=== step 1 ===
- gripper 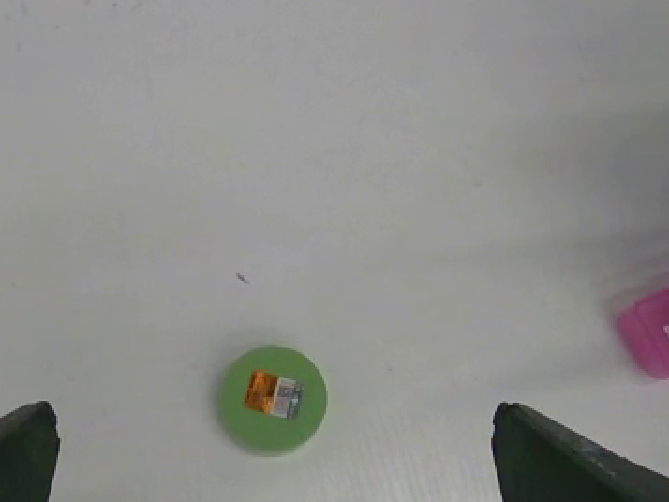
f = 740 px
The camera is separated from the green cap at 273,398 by 13in.
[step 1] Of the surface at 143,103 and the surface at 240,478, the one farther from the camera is the surface at 143,103.
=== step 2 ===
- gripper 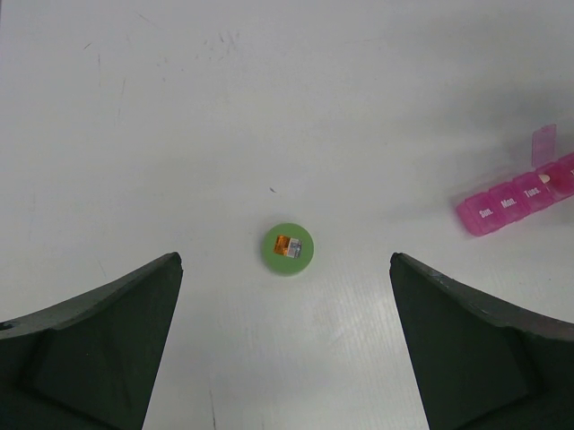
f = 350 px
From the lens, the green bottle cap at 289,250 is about 13in away.
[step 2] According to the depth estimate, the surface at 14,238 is 14in from the camera.
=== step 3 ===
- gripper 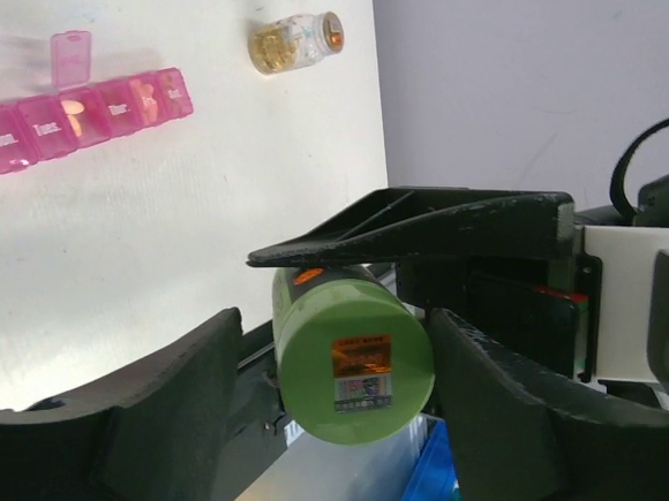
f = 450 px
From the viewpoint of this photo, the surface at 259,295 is 20in away.
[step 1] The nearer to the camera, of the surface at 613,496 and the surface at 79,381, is the surface at 613,496.
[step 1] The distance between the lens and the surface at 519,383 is 14in.
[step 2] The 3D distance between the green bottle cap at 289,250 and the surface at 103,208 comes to 8in.
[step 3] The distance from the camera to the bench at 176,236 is 16in.
